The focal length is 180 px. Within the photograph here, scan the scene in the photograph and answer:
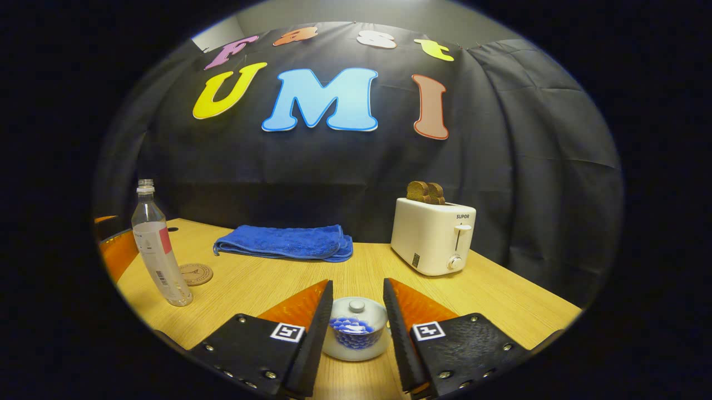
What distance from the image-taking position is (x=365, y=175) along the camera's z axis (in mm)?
514

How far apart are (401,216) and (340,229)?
0.186m

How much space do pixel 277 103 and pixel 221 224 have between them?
514 mm

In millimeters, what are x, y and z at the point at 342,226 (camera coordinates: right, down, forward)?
(-43, 76, 535)

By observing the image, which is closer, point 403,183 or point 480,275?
point 480,275

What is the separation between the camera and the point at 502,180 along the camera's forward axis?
1.596 feet

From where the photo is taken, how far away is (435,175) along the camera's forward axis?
542 mm

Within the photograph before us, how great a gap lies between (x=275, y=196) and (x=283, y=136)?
0.208 metres

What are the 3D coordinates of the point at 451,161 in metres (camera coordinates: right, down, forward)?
(0.329, -0.170, 0.544)

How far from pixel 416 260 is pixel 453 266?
0.270 feet

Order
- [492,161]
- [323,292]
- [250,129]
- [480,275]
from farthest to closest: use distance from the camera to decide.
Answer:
[492,161]
[250,129]
[480,275]
[323,292]

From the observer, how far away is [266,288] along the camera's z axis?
0.252m

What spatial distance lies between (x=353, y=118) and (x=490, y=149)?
1.705 feet

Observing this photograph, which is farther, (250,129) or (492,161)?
(492,161)

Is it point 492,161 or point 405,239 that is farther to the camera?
point 492,161

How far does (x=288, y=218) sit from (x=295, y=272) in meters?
0.233

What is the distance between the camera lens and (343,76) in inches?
17.99

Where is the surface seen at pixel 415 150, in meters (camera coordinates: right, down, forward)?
(0.187, -0.193, 0.523)

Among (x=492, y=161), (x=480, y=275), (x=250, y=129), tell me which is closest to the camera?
(x=480, y=275)

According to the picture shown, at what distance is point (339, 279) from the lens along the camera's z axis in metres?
0.320

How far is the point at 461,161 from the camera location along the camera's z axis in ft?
1.801

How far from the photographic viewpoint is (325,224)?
0.529m

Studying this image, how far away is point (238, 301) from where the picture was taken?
194mm
